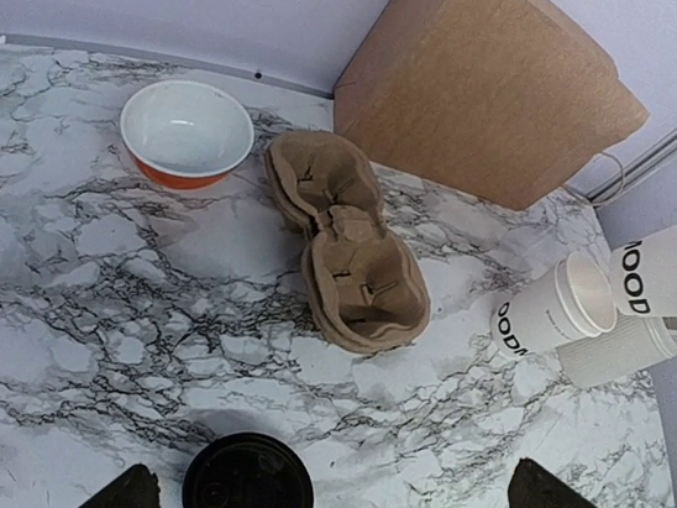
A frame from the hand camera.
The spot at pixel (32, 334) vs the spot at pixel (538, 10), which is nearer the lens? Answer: the spot at pixel (32, 334)
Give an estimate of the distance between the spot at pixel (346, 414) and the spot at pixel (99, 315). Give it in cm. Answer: 21.2 centimeters
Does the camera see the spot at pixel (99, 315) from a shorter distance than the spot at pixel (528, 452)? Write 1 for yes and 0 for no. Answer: 1
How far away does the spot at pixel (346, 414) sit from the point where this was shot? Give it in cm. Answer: 32.6 centimeters
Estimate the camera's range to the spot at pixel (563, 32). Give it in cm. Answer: 32.7 centimeters
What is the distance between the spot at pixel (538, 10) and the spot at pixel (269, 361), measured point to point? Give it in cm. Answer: 39.0 centimeters
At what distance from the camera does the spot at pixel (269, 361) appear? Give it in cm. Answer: 32.1 centimeters
